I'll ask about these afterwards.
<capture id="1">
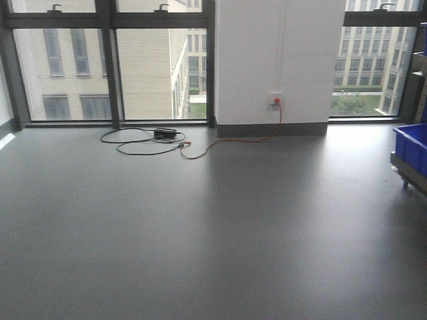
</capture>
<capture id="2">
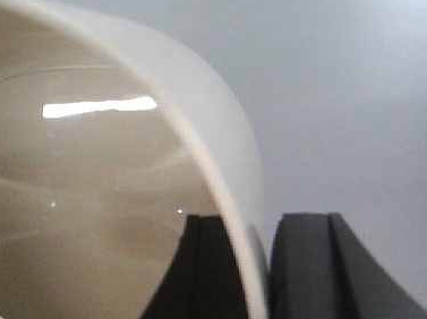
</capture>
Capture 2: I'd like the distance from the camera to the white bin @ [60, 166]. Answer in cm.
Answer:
18.2 cm
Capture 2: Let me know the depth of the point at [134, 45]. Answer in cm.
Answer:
10.8 cm
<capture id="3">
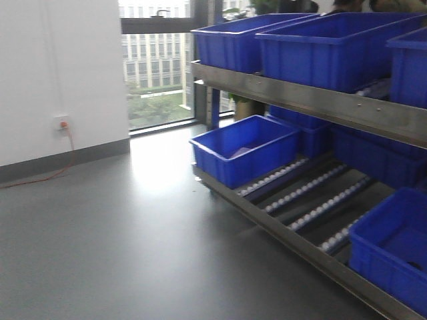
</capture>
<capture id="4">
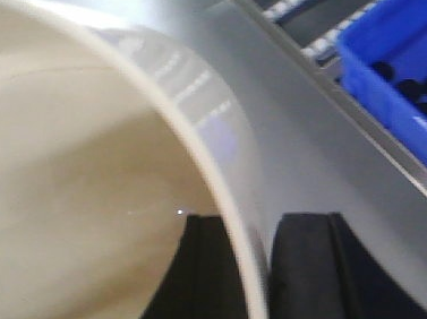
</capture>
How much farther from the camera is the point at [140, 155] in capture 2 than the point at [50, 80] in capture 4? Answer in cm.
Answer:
2.7 cm
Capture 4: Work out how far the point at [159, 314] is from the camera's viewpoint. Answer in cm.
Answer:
8.3 cm
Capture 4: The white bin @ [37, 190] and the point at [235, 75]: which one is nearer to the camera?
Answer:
the white bin @ [37, 190]
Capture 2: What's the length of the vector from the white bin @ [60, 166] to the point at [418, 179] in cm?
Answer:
110.3 cm
